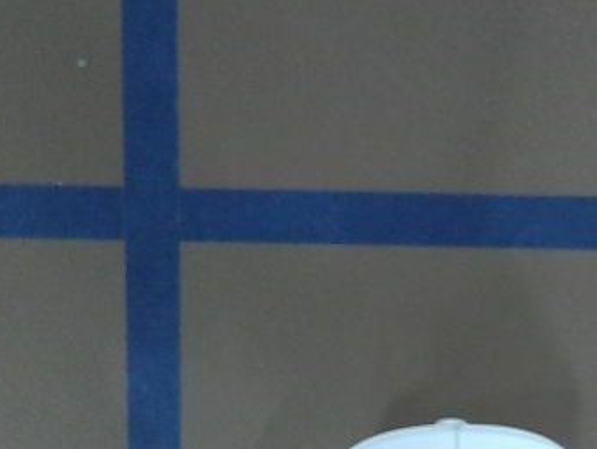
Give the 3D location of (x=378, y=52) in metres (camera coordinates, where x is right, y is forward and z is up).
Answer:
(0.015, 0.148, 0.031)

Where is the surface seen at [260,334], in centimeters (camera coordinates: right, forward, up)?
(-0.7, 15.5, -2.1)

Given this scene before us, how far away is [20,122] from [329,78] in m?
0.057

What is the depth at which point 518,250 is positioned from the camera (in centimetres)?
14.8

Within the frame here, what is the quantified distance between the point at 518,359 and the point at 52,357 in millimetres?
88

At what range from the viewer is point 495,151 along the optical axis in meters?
0.147

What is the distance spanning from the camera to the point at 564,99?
145 mm

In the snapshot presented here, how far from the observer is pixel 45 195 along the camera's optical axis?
0.517 ft

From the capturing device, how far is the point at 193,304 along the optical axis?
6.15 inches

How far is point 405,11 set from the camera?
0.147m

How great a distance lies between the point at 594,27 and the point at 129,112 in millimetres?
85

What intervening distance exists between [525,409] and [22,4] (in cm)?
11.8

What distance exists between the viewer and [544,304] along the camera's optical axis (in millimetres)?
149

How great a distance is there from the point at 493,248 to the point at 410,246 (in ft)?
0.051

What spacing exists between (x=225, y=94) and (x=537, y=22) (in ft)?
0.190

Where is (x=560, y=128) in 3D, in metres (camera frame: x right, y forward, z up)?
(0.048, 0.146, 0.018)

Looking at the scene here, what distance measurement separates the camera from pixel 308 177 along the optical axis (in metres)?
0.152

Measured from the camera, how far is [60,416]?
0.161m
